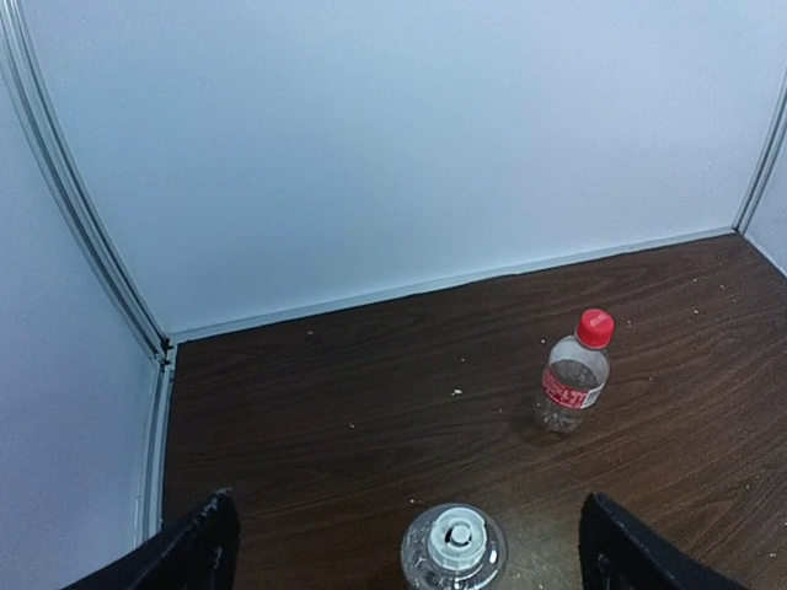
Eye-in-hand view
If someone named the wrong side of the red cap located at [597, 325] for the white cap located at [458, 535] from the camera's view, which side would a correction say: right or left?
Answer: left
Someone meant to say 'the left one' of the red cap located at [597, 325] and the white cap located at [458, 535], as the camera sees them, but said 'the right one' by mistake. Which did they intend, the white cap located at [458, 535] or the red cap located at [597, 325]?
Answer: the white cap
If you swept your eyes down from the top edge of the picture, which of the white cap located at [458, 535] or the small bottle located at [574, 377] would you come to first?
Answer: the small bottle
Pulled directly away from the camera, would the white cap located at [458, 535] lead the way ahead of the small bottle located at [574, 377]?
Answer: no
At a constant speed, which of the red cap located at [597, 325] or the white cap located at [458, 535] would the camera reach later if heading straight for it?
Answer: the red cap
